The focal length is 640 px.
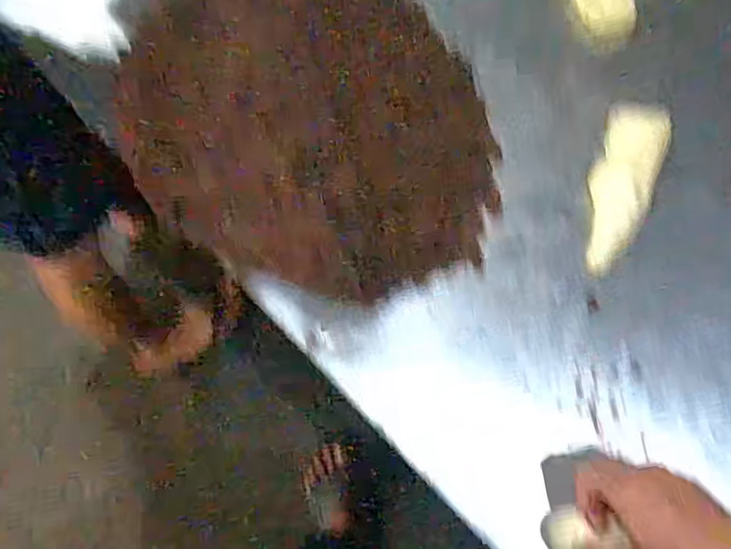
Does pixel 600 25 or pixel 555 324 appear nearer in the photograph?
pixel 555 324

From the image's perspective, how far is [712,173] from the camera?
1.782ft

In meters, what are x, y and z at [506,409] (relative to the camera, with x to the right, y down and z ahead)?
(0.118, 0.113, 0.519)

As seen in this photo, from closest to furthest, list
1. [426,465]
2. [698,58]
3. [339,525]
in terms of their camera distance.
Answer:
[339,525] → [426,465] → [698,58]

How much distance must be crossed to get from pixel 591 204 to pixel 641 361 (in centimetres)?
14.5

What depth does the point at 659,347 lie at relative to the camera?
0.518 m

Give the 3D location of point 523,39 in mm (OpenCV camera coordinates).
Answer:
(159, -235, 632)

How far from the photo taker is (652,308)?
0.525 m

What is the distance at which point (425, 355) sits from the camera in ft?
1.767

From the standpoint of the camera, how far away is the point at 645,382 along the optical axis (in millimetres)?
511

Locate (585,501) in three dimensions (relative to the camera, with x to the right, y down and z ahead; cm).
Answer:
(15.8, 16.4, 44.1)

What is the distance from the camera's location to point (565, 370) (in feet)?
1.705

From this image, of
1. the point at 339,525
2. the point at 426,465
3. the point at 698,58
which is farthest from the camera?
the point at 698,58

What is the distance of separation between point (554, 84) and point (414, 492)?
40.4 cm

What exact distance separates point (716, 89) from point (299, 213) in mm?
388

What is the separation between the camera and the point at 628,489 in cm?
42.0

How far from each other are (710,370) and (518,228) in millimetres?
203

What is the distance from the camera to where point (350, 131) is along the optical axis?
21.84 inches

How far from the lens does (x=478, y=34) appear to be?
635mm

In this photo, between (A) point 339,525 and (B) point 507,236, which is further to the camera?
(B) point 507,236

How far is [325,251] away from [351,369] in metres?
0.102

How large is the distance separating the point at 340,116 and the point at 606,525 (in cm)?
38.5
